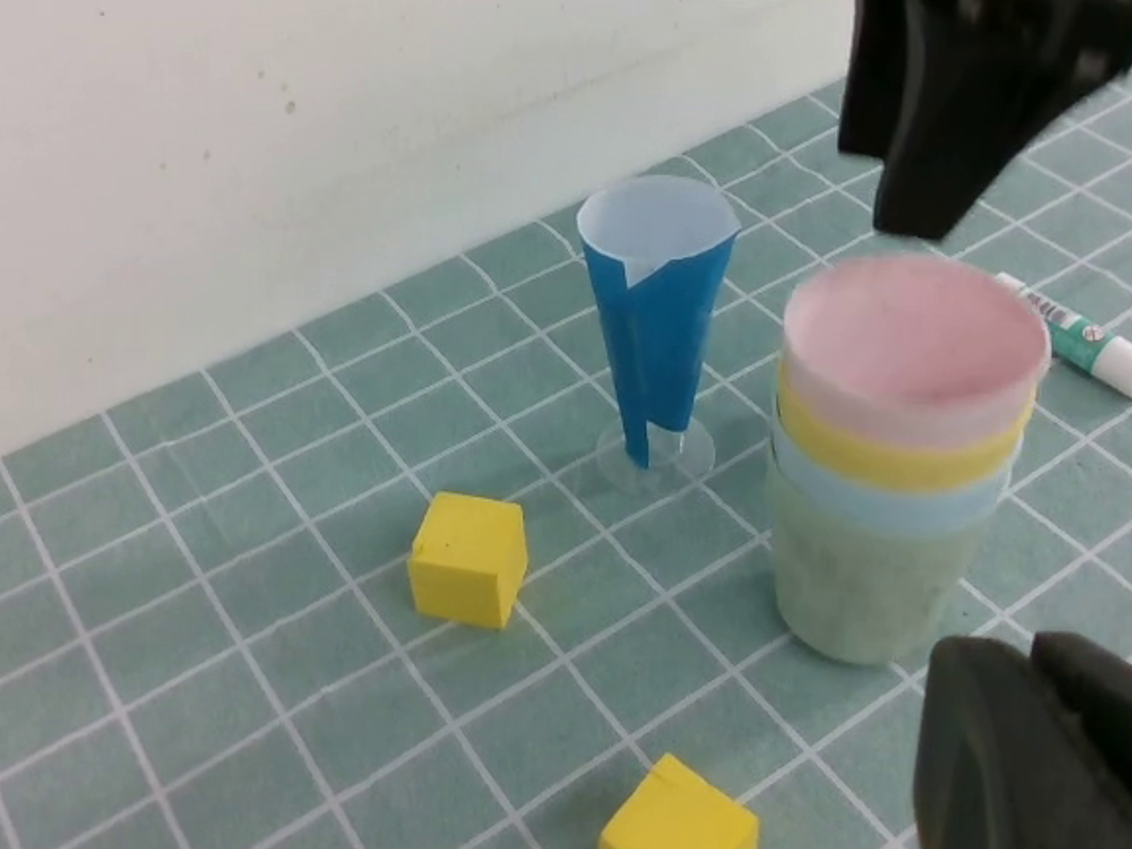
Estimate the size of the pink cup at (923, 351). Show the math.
Physical size ≈ 7.4 cm
Endpoints: (785, 351), (1048, 351)
Size in pixels = 1048 − 785 = 263 px
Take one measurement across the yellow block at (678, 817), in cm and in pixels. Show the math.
Physical size ≈ 4.4 cm
Endpoints: (614, 817), (757, 817)
Size in pixels = 757 − 614 = 143 px
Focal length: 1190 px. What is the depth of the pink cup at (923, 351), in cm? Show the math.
Distance = focal length × physical size ÷ size in pixels = 1190 × 7.4 ÷ 263 = 33.5 cm
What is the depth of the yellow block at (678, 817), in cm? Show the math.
Distance = focal length × physical size ÷ size in pixels = 1190 × 4.4 ÷ 143 = 36.6 cm
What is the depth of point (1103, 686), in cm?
10.1
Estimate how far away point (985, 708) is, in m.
0.10
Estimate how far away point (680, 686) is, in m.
0.45
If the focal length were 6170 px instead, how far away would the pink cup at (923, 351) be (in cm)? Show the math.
Distance = focal length × physical size ÷ size in pixels = 6170 × 7.4 ÷ 263 = 173.6 cm
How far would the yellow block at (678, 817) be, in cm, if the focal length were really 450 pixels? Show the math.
Distance = focal length × physical size ÷ size in pixels = 450 × 4.4 ÷ 143 = 13.8 cm
